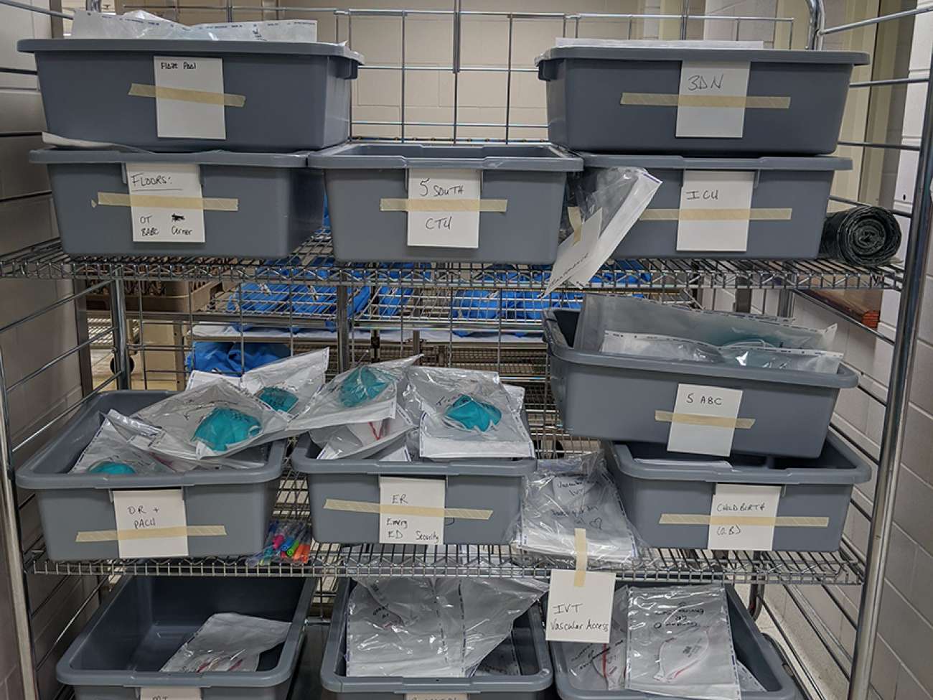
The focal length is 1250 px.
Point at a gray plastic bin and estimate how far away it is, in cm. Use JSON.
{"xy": [249, 72], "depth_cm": 178.9}
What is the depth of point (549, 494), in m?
2.06
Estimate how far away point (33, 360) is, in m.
2.13
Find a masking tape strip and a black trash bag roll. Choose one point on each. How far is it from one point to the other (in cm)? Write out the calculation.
Masking tape strip: pixel (742, 520), depth ≈ 189.6 cm
Black trash bag roll: pixel (860, 236), depth ≈ 184.4 cm
Gap in the image plane ≈ 45.5 cm
Depth gap = 189.6 - 184.4 = 5.2 cm
Total distance = √(gap in the image plane² + depth gap²) = √(45.5² + 5.2²) = 45.8 cm
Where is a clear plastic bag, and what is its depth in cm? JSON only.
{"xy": [432, 624], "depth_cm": 206.4}
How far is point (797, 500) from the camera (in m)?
1.89
